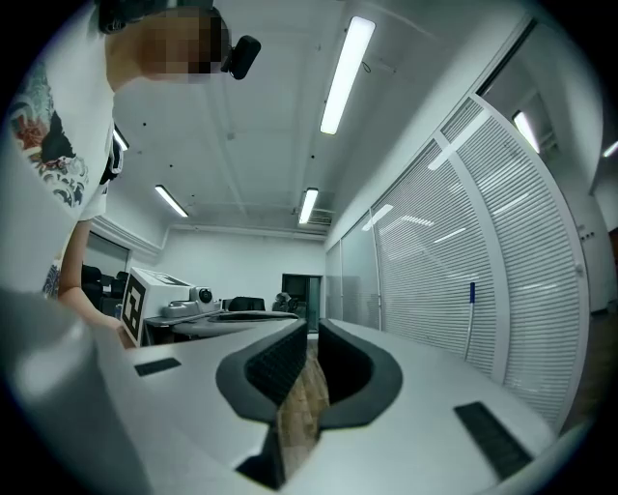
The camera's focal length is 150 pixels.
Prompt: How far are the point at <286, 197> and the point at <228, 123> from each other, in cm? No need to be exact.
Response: About 219 centimetres, straight-line.

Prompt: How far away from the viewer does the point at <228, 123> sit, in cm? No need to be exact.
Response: I'd say 174 centimetres.

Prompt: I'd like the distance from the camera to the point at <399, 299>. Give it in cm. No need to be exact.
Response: About 132 centimetres.

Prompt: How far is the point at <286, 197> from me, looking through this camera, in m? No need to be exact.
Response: Depth: 3.71 metres.

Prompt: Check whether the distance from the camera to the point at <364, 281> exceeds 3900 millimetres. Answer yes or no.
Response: No.

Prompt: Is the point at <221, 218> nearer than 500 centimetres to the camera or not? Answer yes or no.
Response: Yes.

